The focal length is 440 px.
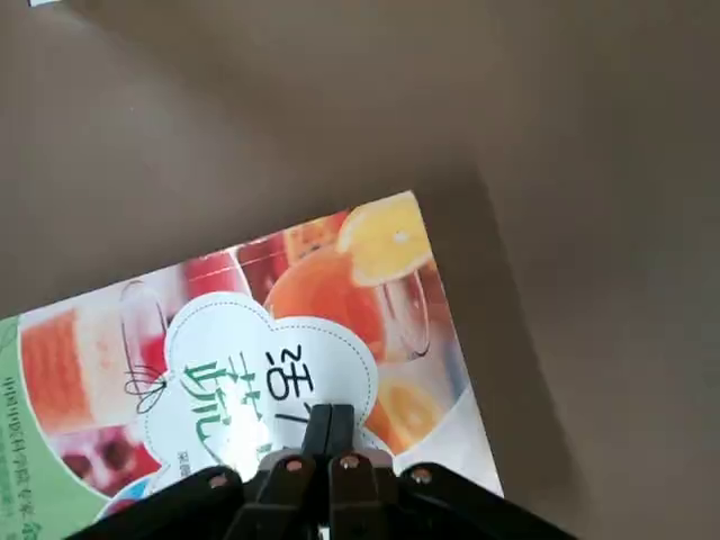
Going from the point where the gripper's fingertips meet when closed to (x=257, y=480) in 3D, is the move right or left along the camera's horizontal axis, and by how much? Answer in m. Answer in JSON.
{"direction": "left", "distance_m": 0.017}

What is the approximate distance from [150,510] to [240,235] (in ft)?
0.52

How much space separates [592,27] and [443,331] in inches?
6.78

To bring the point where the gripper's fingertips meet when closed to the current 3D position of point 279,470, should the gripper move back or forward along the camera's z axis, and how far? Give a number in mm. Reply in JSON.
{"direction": "back", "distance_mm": 50}

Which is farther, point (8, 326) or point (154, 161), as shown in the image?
point (154, 161)

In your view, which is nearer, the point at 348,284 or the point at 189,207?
the point at 348,284

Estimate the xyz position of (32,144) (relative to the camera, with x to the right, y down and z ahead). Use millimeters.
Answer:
(-200, -77, 262)

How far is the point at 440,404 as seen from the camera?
0.15m

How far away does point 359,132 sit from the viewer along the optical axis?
0.23 meters

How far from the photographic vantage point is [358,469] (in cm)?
10.5

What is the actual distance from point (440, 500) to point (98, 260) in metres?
0.23

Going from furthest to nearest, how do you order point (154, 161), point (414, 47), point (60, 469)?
point (154, 161)
point (414, 47)
point (60, 469)

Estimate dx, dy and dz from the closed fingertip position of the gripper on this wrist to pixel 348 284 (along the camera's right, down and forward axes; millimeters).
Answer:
(4, -50, 4)

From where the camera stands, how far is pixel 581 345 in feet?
0.64

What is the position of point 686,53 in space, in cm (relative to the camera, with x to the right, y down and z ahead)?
(15.1, -10.2, 20.1)

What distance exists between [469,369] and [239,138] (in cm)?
17.0

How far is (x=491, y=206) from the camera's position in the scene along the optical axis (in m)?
0.21

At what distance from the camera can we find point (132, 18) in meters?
0.26

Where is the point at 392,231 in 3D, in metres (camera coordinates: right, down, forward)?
(0.011, -0.015, 0.159)

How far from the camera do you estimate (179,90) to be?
248 millimetres

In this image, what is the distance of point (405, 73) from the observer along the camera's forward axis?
0.737 feet

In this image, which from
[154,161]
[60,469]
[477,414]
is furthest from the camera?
[154,161]

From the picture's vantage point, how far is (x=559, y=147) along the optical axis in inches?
8.15

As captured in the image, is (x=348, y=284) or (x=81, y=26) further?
(x=81, y=26)

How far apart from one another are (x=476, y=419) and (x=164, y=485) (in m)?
0.12

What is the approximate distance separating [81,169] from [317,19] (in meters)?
0.16

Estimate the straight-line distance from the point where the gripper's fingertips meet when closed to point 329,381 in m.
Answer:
0.01
